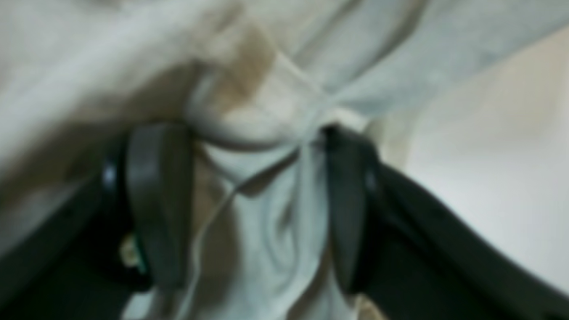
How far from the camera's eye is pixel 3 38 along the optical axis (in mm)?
93

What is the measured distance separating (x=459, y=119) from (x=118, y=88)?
4.44 inches

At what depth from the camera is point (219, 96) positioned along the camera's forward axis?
0.104m

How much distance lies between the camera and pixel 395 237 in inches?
3.21

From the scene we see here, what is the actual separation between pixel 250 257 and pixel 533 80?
0.385ft

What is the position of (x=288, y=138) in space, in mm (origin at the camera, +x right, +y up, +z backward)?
(1, 6, -109)

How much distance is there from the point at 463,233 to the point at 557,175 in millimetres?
114

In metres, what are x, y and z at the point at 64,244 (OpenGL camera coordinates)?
(-0.040, -0.015, -0.068)

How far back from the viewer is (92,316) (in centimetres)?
7.6

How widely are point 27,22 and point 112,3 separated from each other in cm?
2.1

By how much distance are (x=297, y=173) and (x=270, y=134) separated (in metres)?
0.014

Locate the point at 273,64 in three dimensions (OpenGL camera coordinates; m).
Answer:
(-0.003, 0.025, -0.108)

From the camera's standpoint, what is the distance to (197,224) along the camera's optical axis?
0.364 feet

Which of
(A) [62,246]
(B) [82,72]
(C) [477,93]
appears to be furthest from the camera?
(C) [477,93]

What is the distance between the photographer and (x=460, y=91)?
14.2cm

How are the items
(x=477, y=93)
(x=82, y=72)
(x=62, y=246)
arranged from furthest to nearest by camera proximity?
(x=477, y=93) > (x=82, y=72) > (x=62, y=246)

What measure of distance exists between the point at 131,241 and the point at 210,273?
0.036m

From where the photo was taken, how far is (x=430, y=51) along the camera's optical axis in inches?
4.47

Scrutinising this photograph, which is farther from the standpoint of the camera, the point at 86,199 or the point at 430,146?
the point at 430,146

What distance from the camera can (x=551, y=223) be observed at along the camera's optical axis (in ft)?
0.548

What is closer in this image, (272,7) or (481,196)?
(272,7)

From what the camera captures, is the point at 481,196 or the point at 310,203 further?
the point at 481,196

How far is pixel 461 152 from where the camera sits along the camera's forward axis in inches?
5.86
